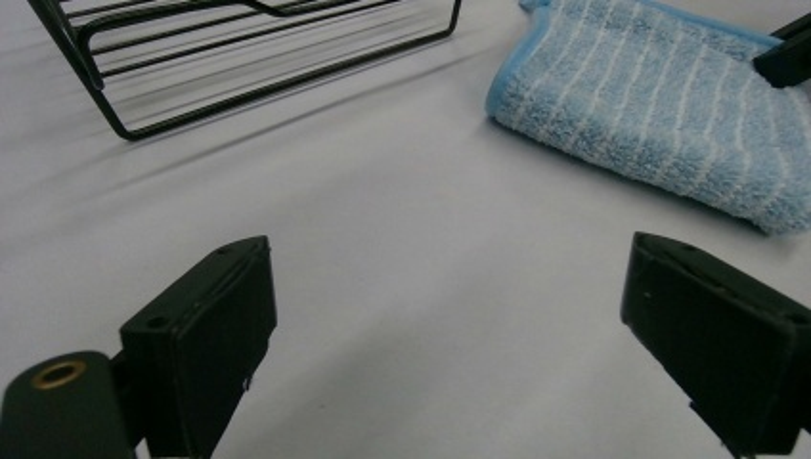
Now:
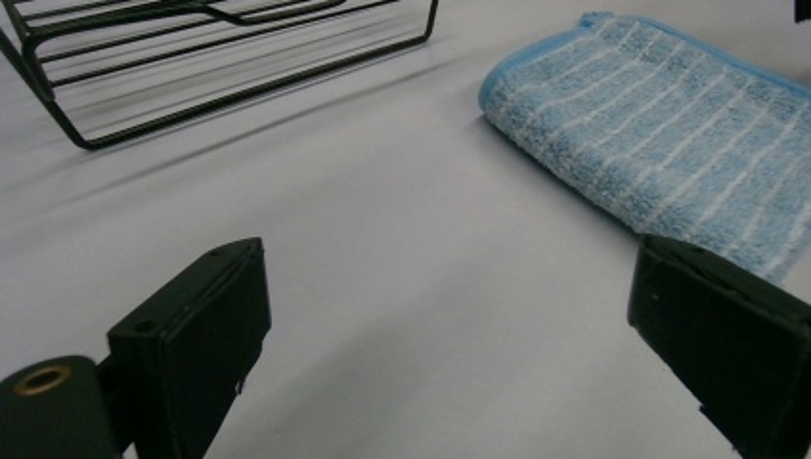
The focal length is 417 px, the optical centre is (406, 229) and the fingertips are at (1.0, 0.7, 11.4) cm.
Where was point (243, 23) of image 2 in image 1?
[281, 16]
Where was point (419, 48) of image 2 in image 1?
[443, 42]
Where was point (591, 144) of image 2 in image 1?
[615, 123]
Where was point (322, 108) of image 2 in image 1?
[350, 100]
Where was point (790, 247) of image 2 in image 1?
out of view
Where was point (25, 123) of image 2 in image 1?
[72, 115]
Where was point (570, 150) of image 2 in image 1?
[604, 133]
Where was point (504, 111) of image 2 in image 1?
[522, 111]
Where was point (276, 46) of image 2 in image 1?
[307, 41]
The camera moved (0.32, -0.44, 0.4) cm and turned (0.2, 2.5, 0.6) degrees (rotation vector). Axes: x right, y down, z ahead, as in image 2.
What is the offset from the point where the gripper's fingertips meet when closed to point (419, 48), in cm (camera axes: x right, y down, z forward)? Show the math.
Match in image 1: (443, 42)
Lens distortion: small
With the camera's turn undone = (443, 42) rotated by (-0.2, -2.5, -0.6) degrees = (423, 44)
Shift in x = 423 − 419 = 4 px, too small to triangulate
Depth by eye ≈ 26.0 cm
Right of the camera = (x − centre x) × depth / focal length = (419 − 406) × 26.0 / 417 = 0.8 cm
Down from the camera = (y − centre y) × depth / focal length = (48 − 229) × 26.0 / 417 = -11.3 cm
Offset = (right, down, depth) − fingertips = (0.8, -11.3, 26.0) − (1.0, 0.7, 11.4) = (-0.2, -12.0, 14.6) cm
Would the fingertips close on that exact spot? no
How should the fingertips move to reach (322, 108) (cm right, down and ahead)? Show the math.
Match in image 1: (350, 100)
Lens distortion: small
With the camera's turn undone = (350, 100) rotated by (-0.2, -2.5, -0.6) degrees = (330, 101)
Shift in x = 330 − 322 = 8 px, too small to triangulate
Depth by eye ≈ 21.7 cm
Right of the camera = (x − centre x) × depth / focal length = (322 − 406) × 21.7 / 417 = -4.4 cm
Down from the camera = (y − centre y) × depth / focal length = (108 − 229) × 21.7 / 417 = -6.3 cm
Offset = (right, down, depth) − fingertips = (-4.4, -6.3, 21.7) − (1.0, 0.7, 11.4) = (-5.4, -7.0, 10.3) cm
Would the fingertips close on that exact spot? no
